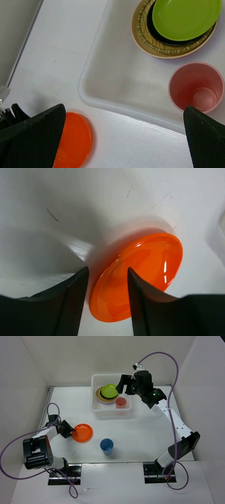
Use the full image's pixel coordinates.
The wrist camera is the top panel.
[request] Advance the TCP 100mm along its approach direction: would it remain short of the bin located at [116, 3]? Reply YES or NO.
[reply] YES
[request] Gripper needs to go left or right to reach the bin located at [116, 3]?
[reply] Left
